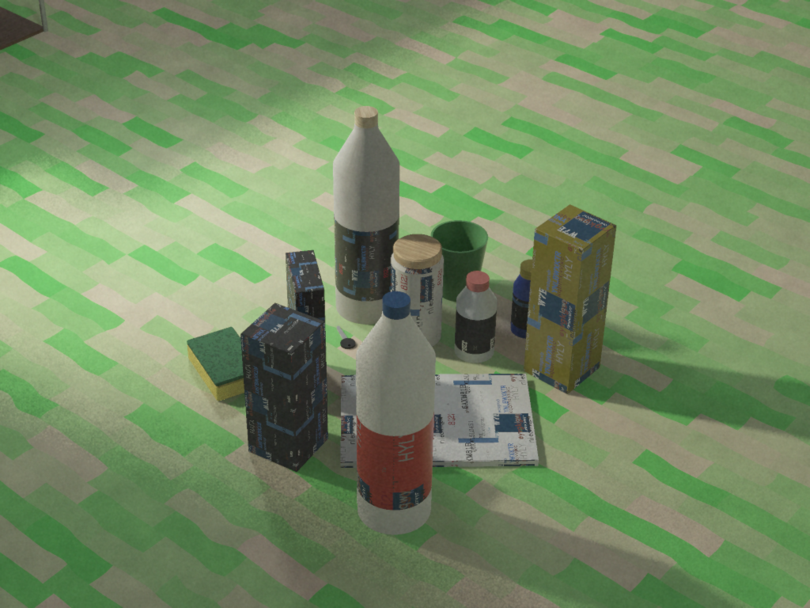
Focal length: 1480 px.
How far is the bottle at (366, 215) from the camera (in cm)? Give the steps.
Real size ≈ 8.6 cm
Endpoints: (334, 215), (399, 215)
Apparent size = 399 - 334 = 65 px
Distance = focal length * real size / apparent size = 1480 * 8.6 / 65 = 195.8 cm
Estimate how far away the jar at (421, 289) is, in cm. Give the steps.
Real size ≈ 6.8 cm
Endpoints: (391, 288), (442, 290)
Apparent size = sqrt((442 - 391)^2 + (290 - 288)^2) = 51 px
Distance = focal length * real size / apparent size = 1480 * 6.8 / 51 = 197.3 cm
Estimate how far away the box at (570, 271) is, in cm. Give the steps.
Real size ≈ 24.5 cm
Endpoints: (556, 388), (578, 207)
Apparent size = sqrt((578 - 556)^2 + (388 - 207)^2) = 182 px
Distance = focal length * real size / apparent size = 1480 * 24.5 / 182 = 199.2 cm
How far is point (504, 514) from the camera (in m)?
1.761
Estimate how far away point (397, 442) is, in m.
1.644
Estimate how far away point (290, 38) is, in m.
2.735
